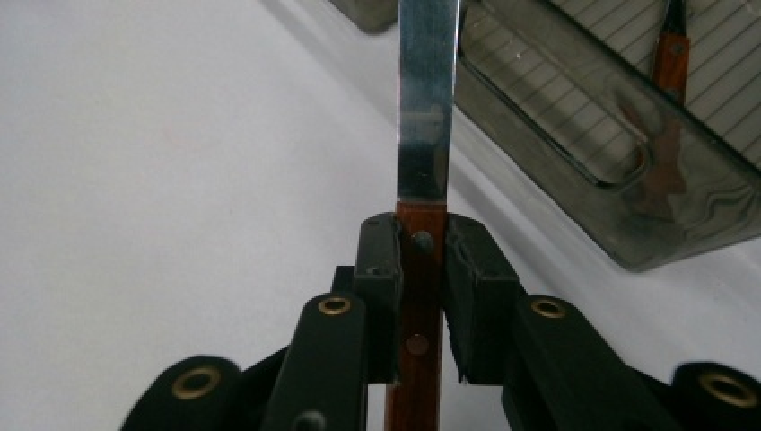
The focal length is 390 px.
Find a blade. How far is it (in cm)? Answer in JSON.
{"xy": [420, 157], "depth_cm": 8.3}
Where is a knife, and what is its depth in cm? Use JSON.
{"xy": [424, 43], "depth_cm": 7.7}
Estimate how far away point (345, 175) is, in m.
0.18
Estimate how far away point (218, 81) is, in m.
0.21
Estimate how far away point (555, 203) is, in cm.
17.4
